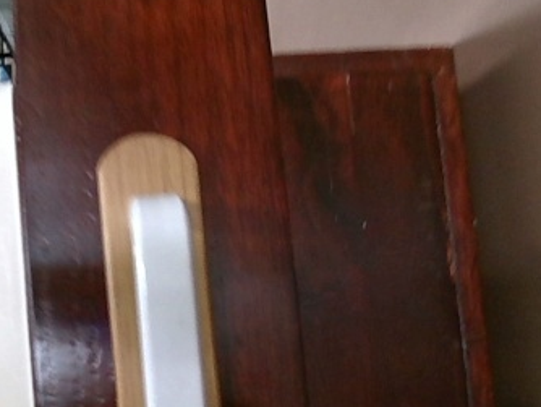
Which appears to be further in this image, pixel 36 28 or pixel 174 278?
pixel 36 28

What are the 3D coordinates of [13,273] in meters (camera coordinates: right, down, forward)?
(-0.113, 0.030, 0.264)

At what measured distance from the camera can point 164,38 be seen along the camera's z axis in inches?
7.04

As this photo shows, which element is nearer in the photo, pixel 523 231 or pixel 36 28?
pixel 36 28

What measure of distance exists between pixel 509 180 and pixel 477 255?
1.57 inches

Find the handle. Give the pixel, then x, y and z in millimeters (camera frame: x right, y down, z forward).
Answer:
(175,338), at (-22, 31, 144)

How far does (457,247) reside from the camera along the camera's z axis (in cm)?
29.2

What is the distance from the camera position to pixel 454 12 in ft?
0.963

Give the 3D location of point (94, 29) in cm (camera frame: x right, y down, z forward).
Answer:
(-4.9, -4.9, 17.5)

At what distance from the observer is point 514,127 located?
0.256 meters

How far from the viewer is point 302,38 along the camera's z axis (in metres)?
0.529

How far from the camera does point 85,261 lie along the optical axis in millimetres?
162

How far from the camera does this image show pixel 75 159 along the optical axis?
16.6 cm

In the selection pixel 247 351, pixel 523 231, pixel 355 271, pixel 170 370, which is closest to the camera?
pixel 170 370

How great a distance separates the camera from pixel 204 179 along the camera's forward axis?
17.3 cm

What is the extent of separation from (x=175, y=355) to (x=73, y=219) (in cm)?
4.8

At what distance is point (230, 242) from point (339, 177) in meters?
0.124

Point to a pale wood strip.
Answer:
[120,338]
